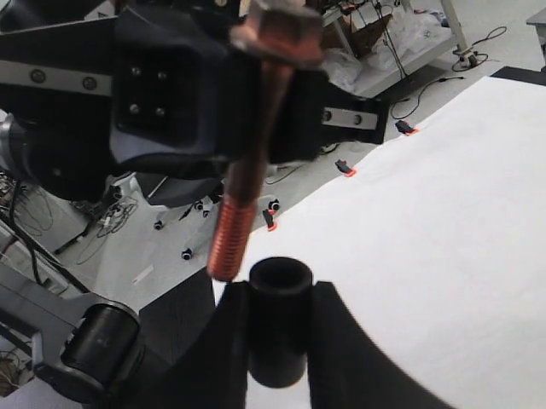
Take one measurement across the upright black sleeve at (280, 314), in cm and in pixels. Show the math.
Physical span ≈ 3.3 cm
Endpoints: (280, 256), (280, 388)
Apparent span = 388 - 256 = 132 px
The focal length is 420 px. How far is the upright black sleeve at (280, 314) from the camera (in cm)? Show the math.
Depth = focal length × physical span / apparent span = 420 × 3.3 / 132 = 10.5 cm
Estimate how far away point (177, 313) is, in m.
0.710
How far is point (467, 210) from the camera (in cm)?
53.2
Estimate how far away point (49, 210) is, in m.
3.775
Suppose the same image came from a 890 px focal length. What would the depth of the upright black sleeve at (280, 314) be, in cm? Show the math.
Depth = focal length × physical span / apparent span = 890 × 3.3 / 132 = 22.2 cm
